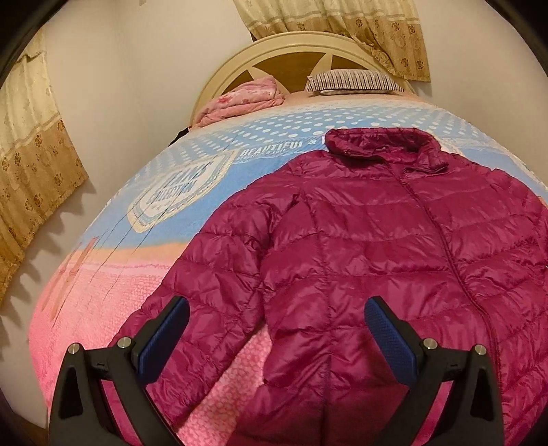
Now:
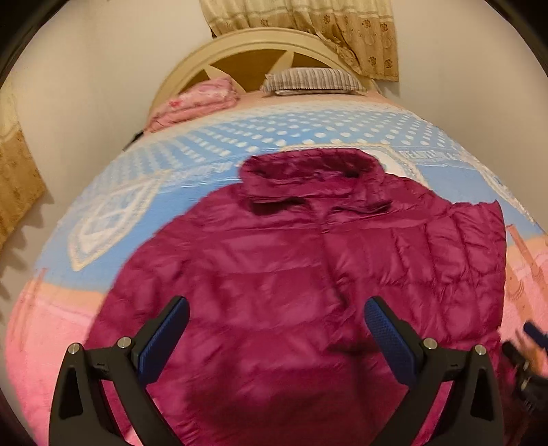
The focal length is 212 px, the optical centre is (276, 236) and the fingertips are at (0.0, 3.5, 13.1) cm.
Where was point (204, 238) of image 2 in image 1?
[307, 182]
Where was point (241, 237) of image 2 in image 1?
[341, 182]
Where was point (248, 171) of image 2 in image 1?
[334, 136]
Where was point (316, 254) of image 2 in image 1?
[404, 195]
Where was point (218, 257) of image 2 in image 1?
[326, 194]
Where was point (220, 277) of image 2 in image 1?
[334, 206]
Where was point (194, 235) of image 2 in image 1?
[296, 180]
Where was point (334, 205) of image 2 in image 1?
[405, 167]
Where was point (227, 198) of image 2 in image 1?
[316, 158]
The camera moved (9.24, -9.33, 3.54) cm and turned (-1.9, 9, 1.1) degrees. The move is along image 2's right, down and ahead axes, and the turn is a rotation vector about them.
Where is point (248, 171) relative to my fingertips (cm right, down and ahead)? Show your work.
In image 1: (334, 136)
Lens distortion: too large to triangulate
Depth by eye ≈ 32.0 cm
Right of the camera ≈ -4.3 cm
Down from the camera ≈ -10.3 cm
Offset = (right, down, depth) - fingertips = (-4.3, -10.3, 32.0) - (0.0, 3.5, 13.1) = (-4.3, -13.8, 18.9) cm
Between the fingers? no
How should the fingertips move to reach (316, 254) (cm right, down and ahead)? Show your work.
In image 1: (404, 195)
Lens distortion: too large to triangulate
Depth by eye ≈ 25.1 cm
Right of the camera ≈ 4.9 cm
Down from the camera ≈ 2.1 cm
Offset = (right, down, depth) - fingertips = (4.9, 2.1, 25.1) - (0.0, 3.5, 13.1) = (4.9, -1.4, 12.0) cm
Between the fingers? no
